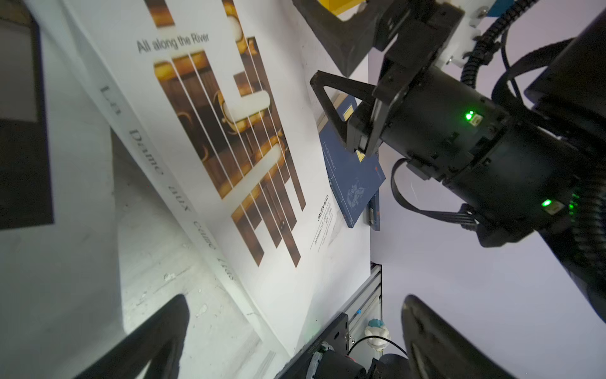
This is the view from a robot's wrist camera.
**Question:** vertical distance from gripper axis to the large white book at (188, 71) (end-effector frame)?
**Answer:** 3.5 inches up

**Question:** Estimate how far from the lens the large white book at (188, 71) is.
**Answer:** 4.4 inches

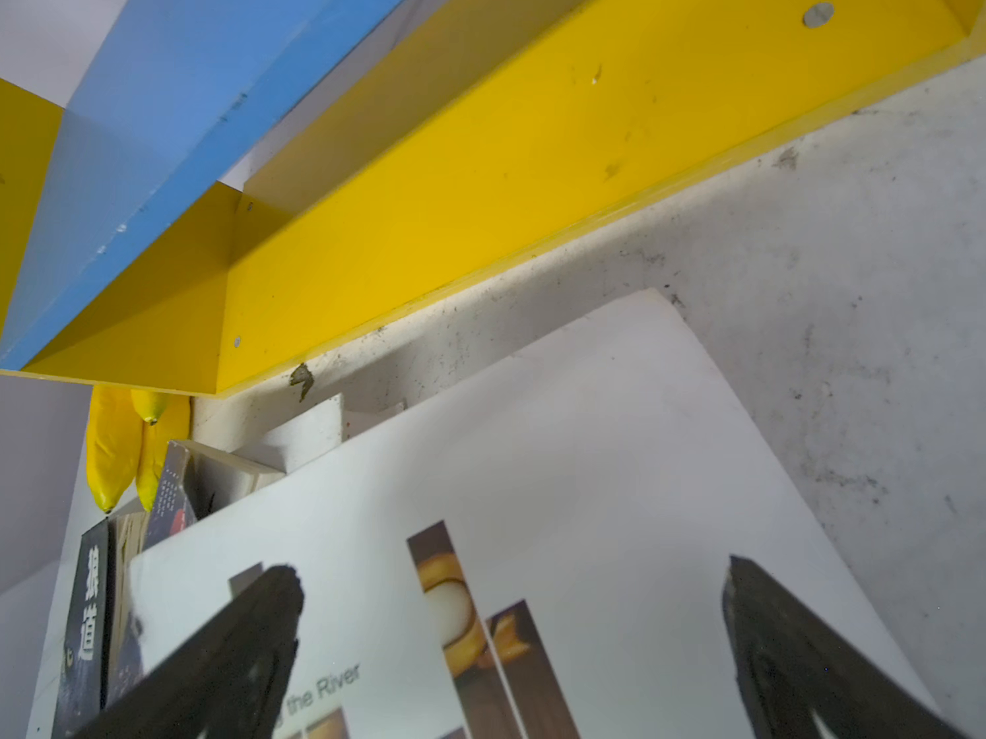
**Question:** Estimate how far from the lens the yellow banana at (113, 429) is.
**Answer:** 14.7 inches

